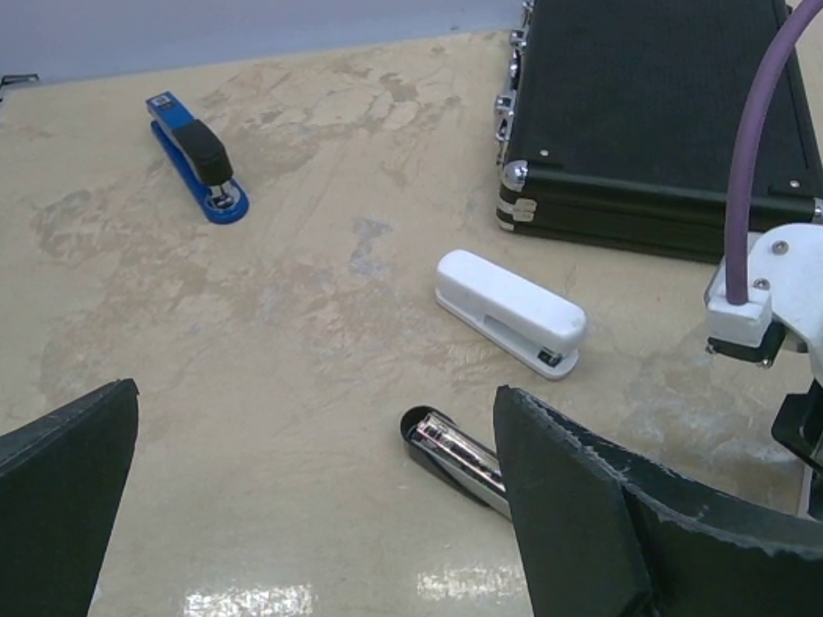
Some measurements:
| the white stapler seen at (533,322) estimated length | 4.0 in |
